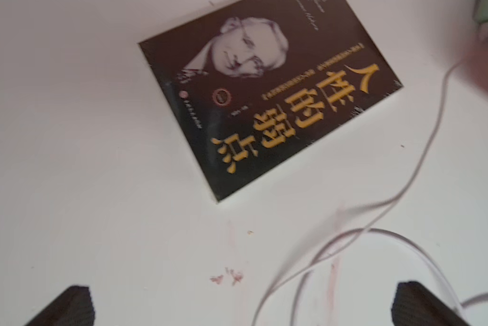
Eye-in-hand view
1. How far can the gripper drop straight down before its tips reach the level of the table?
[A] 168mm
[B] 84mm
[A] 168mm
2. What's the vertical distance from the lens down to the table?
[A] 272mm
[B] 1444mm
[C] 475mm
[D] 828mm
[A] 272mm
